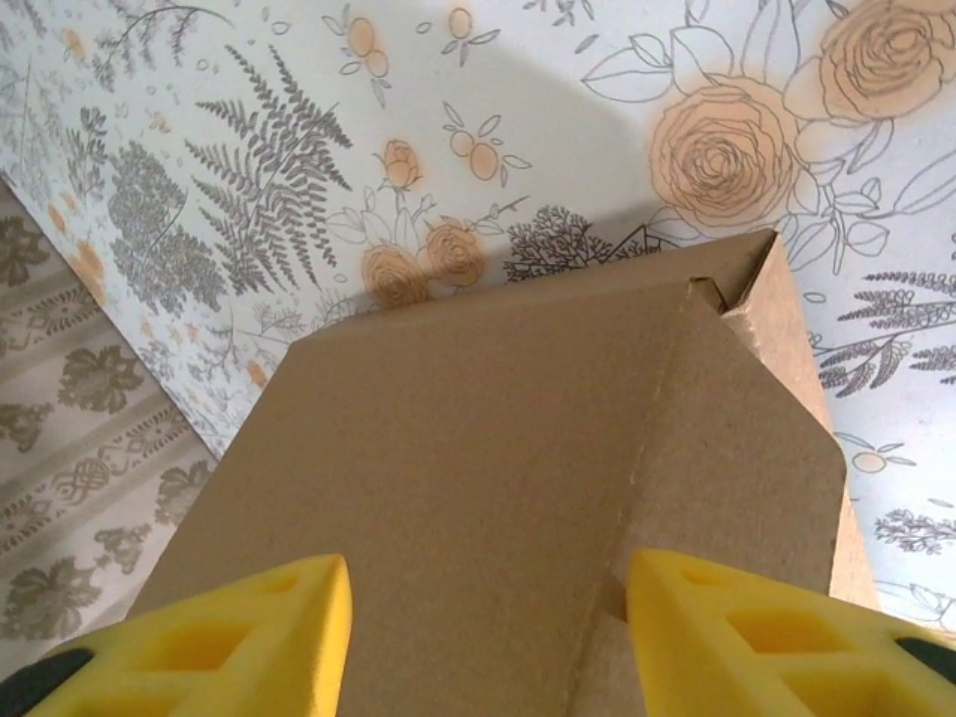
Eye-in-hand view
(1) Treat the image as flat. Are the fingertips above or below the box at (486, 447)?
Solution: below
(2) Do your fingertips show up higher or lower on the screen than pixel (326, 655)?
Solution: higher
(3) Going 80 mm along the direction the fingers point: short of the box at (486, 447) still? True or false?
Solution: false
